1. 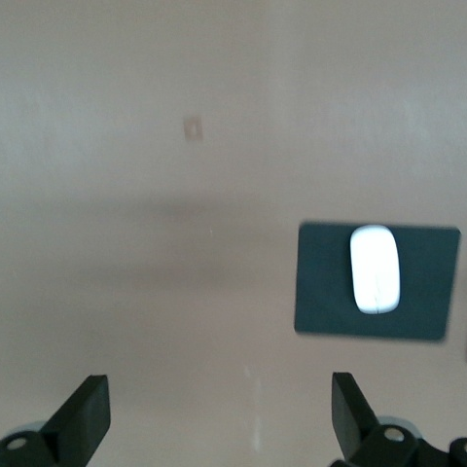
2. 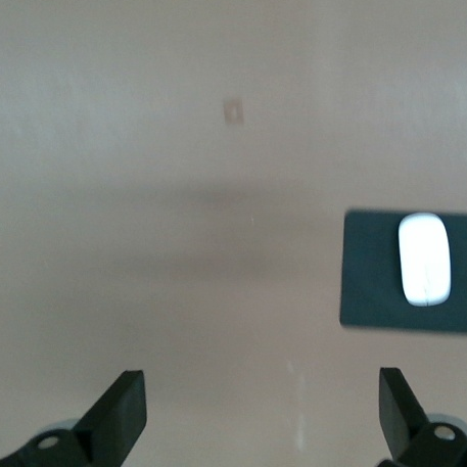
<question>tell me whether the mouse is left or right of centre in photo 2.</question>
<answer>Right</answer>
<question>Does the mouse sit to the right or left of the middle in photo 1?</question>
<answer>Right</answer>
